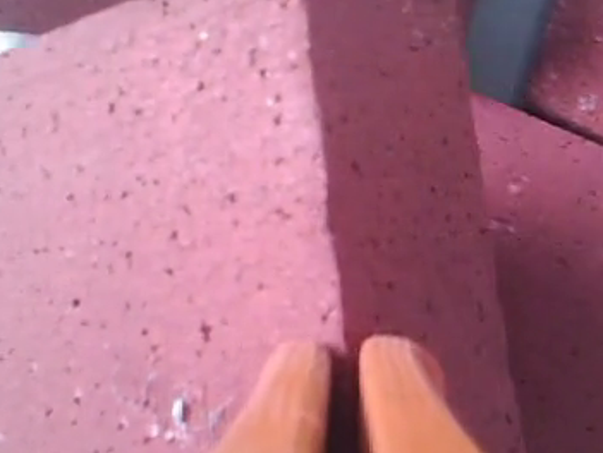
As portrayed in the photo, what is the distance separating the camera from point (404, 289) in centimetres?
12.3

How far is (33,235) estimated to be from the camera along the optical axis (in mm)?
156

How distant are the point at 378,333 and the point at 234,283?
2.3cm

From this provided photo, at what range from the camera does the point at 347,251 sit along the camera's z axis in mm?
116

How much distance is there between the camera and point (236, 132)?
12.4cm

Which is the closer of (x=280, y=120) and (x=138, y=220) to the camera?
(x=280, y=120)

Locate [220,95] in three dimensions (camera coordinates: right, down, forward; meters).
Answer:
(-0.012, -0.019, 0.125)

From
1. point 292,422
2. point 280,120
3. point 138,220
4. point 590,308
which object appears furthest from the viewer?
point 590,308

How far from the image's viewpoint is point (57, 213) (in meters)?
0.152

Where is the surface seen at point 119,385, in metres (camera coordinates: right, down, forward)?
(-0.030, 0.026, 0.143)

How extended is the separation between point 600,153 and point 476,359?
125 millimetres

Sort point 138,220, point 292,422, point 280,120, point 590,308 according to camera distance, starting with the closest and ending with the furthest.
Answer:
point 292,422, point 280,120, point 138,220, point 590,308

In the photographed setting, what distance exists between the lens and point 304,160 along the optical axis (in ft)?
0.380

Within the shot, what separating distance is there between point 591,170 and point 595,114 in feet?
0.055

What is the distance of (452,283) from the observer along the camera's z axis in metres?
0.132

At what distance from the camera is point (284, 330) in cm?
12.0

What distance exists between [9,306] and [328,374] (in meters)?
0.081

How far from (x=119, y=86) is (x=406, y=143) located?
4.8 cm

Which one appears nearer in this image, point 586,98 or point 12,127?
point 12,127

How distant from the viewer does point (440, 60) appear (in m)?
0.135

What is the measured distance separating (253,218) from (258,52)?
2.4 cm

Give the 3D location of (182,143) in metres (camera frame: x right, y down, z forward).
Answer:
(-0.018, -0.013, 0.131)

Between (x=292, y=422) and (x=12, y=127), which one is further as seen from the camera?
(x=12, y=127)
